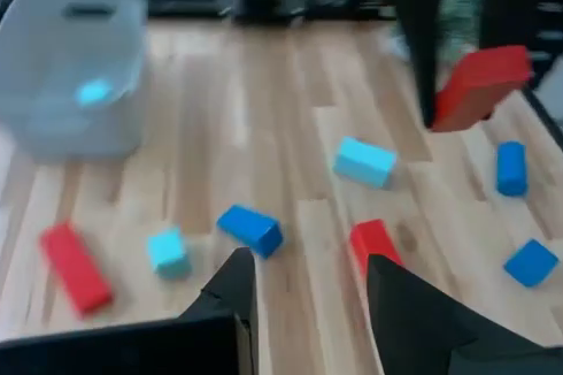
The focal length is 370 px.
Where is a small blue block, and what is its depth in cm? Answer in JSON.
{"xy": [530, 266], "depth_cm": 36.0}
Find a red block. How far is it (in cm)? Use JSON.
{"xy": [66, 251], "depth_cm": 33.0}
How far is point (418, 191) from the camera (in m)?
0.426
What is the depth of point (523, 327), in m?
0.347
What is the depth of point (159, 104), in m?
0.466
